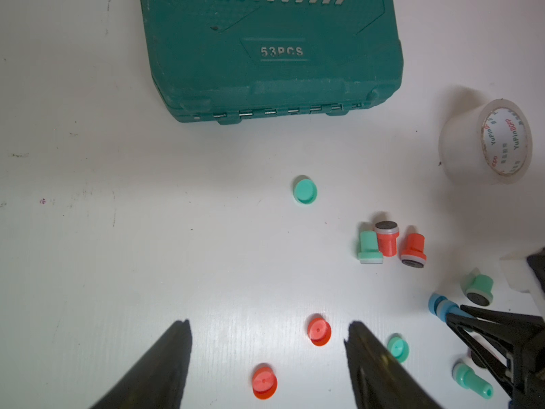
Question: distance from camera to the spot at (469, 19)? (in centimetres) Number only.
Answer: 33.7

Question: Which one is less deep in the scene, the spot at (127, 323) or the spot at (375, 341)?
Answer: spot at (375, 341)

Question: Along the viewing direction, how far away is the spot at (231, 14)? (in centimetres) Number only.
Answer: 19.3

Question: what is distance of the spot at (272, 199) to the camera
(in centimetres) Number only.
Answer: 25.2

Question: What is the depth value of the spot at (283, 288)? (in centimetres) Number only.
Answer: 25.2

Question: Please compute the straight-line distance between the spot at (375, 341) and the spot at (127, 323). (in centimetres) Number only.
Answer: 22.5

